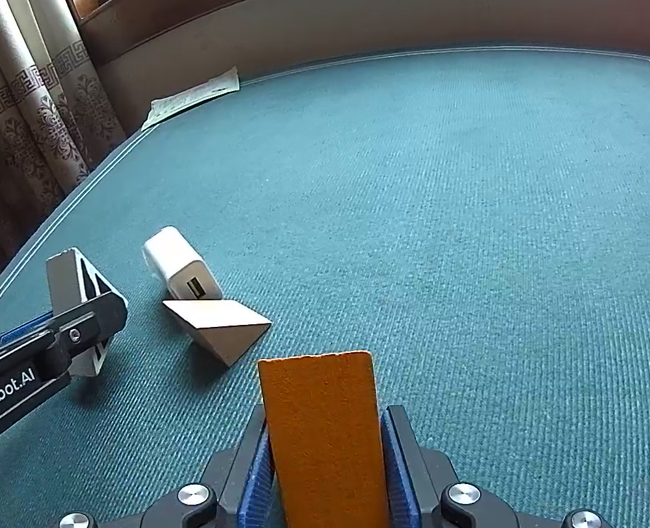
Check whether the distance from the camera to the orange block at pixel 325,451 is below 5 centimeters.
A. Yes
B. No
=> B.
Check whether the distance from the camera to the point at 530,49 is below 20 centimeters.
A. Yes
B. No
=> B.
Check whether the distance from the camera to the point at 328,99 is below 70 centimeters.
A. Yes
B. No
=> A.
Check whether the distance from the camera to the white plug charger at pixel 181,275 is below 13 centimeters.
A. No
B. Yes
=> A.
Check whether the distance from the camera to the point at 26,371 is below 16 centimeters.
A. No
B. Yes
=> B.
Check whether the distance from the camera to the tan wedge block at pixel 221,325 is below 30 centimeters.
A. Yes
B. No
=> A.
